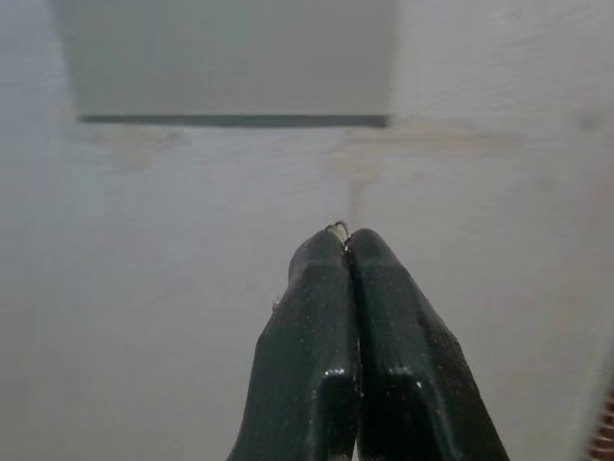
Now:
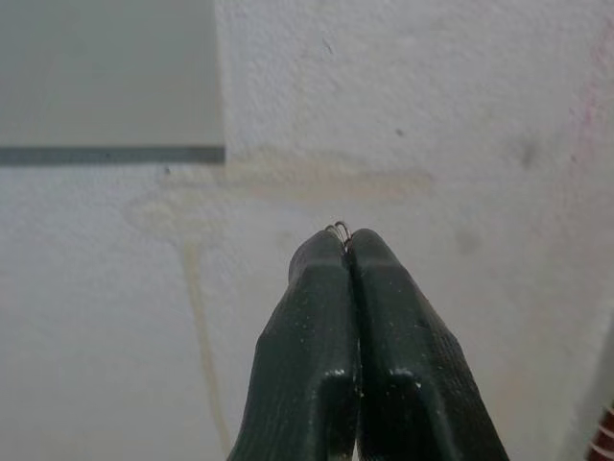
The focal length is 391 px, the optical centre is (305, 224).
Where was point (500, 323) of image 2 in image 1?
[525, 258]
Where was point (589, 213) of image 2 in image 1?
[582, 184]
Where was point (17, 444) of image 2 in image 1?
[194, 338]
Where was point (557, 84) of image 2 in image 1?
[559, 104]
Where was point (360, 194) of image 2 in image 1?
[439, 168]
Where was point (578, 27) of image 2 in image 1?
[570, 73]
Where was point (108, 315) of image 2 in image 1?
[273, 245]
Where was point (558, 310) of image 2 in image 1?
[564, 250]
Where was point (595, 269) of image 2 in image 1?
[587, 221]
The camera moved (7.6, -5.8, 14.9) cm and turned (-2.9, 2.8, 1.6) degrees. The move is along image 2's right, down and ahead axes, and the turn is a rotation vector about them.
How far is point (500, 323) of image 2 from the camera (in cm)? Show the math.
Same point in image 1: (525, 258)
Lens distortion: small
With the camera's turn undone = (525, 258) rotated by (2.9, -2.8, -1.6) degrees = (501, 232)
Parallax in y = 232 − 323 = -91 px
Pixels from centre = 232 − 224 = 8 px
Depth = (focal length × move down − pixels from centre × move ahead) ÷ parallax = (391 × (-5.8) − 8 × 14.9) ÷ (-91) = (-2267.8 − 119.2) ÷ (-91) = -2387 ÷ (-91) = 26.2 cm
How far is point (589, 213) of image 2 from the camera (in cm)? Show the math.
Same point in image 1: (582, 184)
Lens distortion: small
With the camera's turn undone = (582, 184) rotated by (2.9, -2.8, -1.6) degrees = (555, 158)
Parallax in y = 158 − 213 = -55 px
Pixels from centre = 158 − 224 = -66 px
Depth = (focal length × move down − pixels from centre × move ahead) ÷ parallax = (391 × (-5.8) − (-66) × 14.9) ÷ (-55) = (-2267.8 − (-983.4)) ÷ (-55) = -1284.4 ÷ (-55) = 23.4 cm
